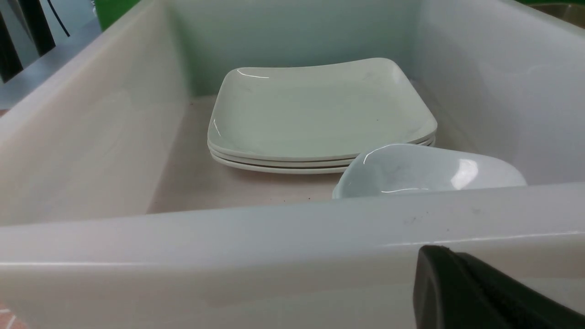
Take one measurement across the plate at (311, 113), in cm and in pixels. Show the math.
Real size: about 23.6 cm
Opposite edges: (210, 119), (424, 104)
Size in the image = sqrt((424 - 210)^2 + (119 - 104)^2) = 215 px
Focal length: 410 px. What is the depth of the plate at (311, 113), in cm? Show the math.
Depth = focal length * real size / size in the image = 410 * 23.6 / 215 = 45.0 cm
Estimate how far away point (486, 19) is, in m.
0.410
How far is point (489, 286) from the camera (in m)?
0.093
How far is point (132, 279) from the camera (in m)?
0.145
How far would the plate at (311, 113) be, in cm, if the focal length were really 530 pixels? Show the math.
Depth = focal length * real size / size in the image = 530 * 23.6 / 215 = 58.2 cm
